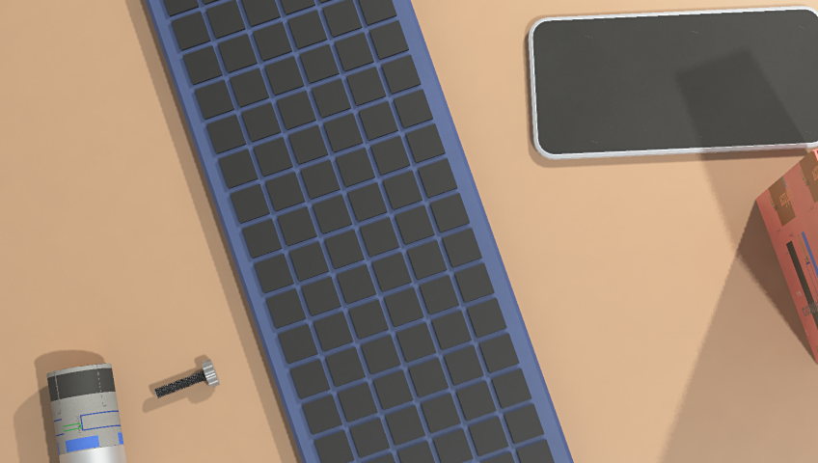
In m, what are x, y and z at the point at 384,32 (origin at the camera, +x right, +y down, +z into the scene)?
(-0.013, -0.103, 1.210)

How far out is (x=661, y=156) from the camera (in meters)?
1.220

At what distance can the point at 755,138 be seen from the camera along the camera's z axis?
1.213m

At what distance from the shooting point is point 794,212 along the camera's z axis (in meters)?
1.131

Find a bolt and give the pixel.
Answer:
(191, 380)

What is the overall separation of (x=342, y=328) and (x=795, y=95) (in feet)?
0.863

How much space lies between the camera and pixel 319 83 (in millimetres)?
1210

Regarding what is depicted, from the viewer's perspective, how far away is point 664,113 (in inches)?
47.80

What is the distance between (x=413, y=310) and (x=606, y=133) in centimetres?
13.6

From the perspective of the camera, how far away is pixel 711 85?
1.216m

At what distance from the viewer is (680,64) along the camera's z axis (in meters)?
1.217

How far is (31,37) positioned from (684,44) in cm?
34.0

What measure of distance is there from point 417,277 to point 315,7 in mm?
150

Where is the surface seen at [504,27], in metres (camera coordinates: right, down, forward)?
(0.050, -0.107, 1.228)

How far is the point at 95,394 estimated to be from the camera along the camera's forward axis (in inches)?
46.31
